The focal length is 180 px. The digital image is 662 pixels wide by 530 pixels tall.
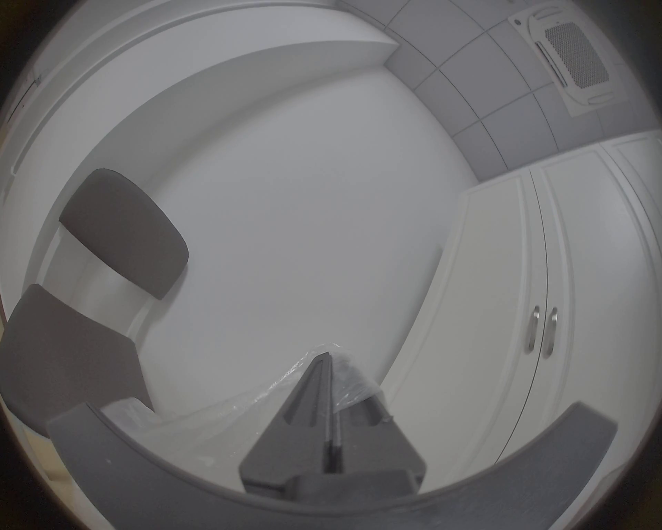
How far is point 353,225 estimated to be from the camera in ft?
2.449

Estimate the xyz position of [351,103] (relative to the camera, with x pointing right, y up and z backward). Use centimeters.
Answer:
(12.2, 96.3, -82.0)

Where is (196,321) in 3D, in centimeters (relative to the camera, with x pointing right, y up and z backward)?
(-43.7, -17.7, -48.5)

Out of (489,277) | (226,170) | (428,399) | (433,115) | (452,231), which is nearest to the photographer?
(428,399)

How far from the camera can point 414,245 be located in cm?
89.6

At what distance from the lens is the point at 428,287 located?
3.027ft

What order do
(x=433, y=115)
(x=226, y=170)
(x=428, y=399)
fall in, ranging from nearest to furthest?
(x=428, y=399), (x=226, y=170), (x=433, y=115)

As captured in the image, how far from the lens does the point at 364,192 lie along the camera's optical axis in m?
0.787

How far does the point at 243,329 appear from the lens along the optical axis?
0.545 meters

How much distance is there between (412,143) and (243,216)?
1166mm

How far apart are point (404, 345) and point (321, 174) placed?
72.8 centimetres

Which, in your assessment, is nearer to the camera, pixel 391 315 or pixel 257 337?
pixel 257 337

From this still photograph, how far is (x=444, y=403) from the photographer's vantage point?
1.046 feet

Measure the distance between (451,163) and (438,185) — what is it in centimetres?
45.4

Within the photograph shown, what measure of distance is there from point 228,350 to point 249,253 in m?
0.337

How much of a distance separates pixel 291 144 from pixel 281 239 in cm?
42.6

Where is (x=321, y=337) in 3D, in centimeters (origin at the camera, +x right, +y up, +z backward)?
(-3.5, -27.1, -65.4)

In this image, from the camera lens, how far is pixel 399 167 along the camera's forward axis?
2.980 feet

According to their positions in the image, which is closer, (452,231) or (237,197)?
(237,197)

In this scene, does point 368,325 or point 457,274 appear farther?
point 368,325

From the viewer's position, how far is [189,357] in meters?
0.461

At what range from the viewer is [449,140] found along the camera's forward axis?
50.44 inches

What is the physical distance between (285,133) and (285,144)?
0.211 ft
